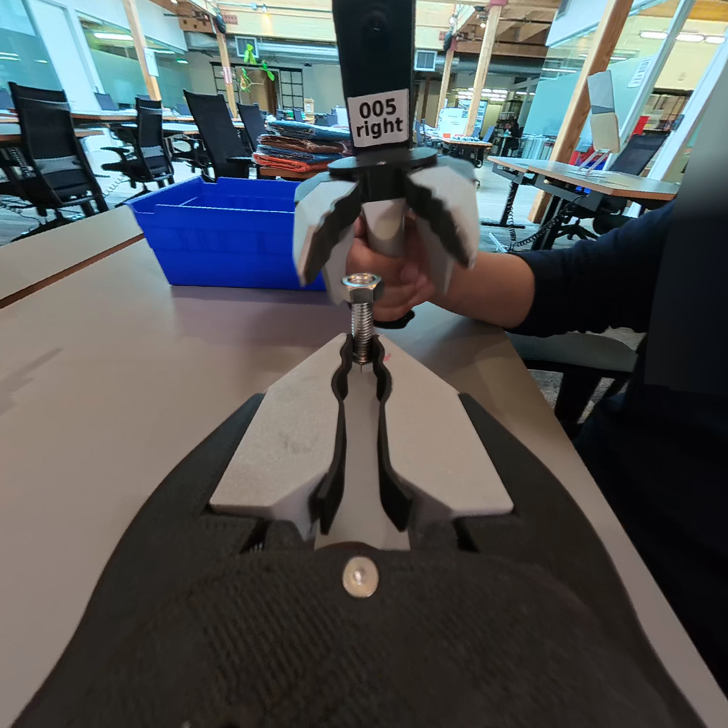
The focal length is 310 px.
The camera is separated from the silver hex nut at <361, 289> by 122 millimetres.
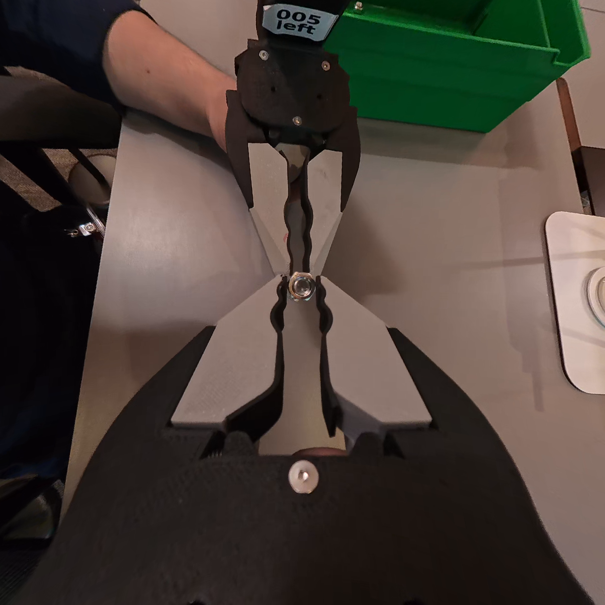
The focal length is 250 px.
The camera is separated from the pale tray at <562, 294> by 309 millimetres.
